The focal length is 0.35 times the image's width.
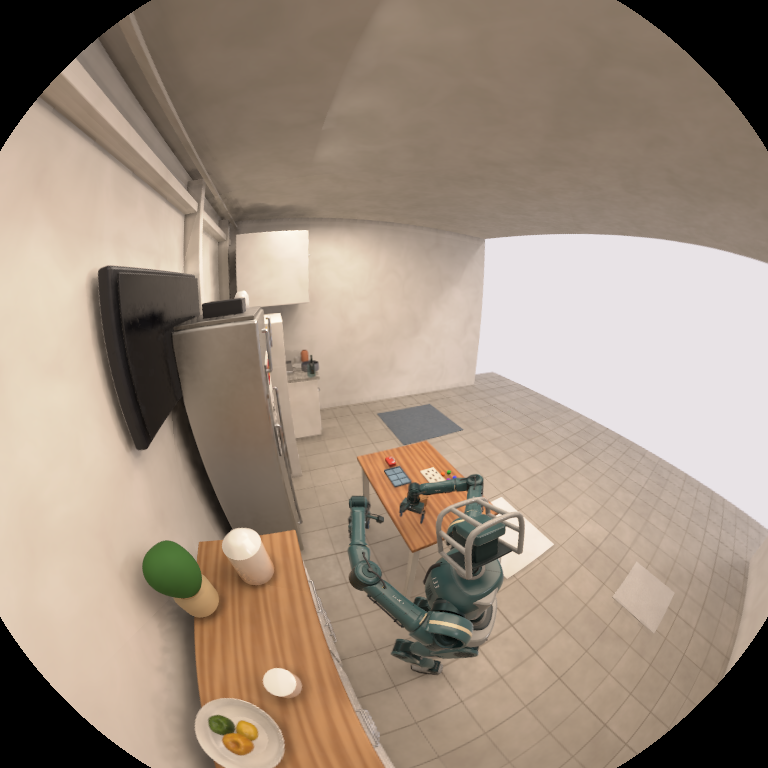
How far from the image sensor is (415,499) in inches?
48.79

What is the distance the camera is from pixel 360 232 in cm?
370.6

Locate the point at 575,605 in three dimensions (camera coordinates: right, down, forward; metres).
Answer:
(1.473, 1.703, 1.200)

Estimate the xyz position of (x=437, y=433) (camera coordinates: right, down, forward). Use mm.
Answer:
(760, 703, 3754)

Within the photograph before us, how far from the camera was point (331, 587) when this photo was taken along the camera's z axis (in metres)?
1.602

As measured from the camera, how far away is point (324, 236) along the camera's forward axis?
3532mm

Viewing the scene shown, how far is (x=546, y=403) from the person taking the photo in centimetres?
469.9

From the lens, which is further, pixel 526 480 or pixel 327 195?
pixel 526 480

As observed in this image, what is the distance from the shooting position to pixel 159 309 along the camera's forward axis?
0.963 meters

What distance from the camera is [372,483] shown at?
1672mm

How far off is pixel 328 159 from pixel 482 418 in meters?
4.037

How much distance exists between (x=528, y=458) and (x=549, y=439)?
728mm

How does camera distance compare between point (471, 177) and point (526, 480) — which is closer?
point (471, 177)

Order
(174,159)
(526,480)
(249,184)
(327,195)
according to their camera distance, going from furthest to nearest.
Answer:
(526,480)
(327,195)
(249,184)
(174,159)

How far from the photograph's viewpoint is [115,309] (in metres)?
0.601

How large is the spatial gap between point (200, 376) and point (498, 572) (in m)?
1.578

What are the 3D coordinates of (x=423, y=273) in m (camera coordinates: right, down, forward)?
(0.676, -1.891, 4.340)

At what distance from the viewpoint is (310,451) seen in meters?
3.303

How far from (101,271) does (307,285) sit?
253.4cm

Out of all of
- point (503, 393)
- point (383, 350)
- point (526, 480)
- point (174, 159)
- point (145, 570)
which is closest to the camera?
point (145, 570)

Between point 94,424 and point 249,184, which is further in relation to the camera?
point 249,184

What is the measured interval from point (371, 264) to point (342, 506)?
3.429 m

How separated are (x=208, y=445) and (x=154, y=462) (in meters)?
0.392
